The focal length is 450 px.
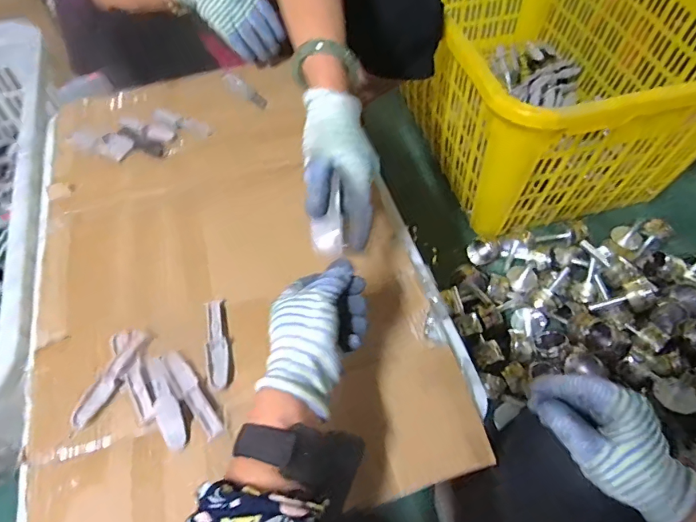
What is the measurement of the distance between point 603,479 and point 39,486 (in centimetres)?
49.3

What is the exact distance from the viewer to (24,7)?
1.22m

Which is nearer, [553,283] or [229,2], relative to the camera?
[229,2]

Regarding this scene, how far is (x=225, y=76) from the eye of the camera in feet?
2.40

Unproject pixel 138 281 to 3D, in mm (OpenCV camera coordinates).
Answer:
(-249, 25, 531)

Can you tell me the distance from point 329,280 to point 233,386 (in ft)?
0.55

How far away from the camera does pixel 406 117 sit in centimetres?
117.5

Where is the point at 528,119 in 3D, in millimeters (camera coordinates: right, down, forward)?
(282, -221, 713)

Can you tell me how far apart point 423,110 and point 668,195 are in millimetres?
629

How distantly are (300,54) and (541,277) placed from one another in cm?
68.6

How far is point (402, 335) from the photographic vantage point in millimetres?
492

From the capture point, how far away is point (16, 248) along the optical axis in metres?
0.58

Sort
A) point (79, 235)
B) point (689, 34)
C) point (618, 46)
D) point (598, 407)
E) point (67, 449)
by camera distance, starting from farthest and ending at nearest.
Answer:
1. point (618, 46)
2. point (689, 34)
3. point (79, 235)
4. point (67, 449)
5. point (598, 407)

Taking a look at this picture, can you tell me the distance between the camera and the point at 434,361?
47.6 cm

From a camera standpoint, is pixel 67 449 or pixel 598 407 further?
pixel 67 449

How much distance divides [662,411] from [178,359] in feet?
2.38

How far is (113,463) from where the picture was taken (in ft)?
1.39

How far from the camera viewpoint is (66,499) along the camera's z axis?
40.7cm

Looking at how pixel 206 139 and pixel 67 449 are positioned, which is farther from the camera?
pixel 206 139

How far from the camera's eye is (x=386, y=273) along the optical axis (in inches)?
20.87

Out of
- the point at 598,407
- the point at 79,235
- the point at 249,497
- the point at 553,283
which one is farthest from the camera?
the point at 553,283

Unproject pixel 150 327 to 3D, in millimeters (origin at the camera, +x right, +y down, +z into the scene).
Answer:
(-219, 74, 499)

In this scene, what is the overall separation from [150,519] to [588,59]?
1.49 meters
